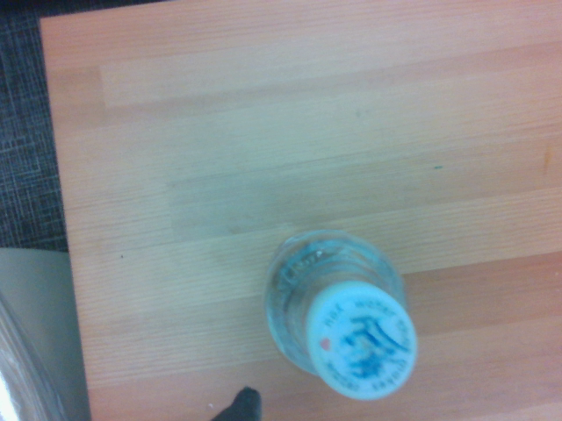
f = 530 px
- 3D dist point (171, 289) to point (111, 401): 3.0 in
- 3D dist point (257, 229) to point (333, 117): 3.5 in
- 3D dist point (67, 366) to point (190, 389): 10.7 in
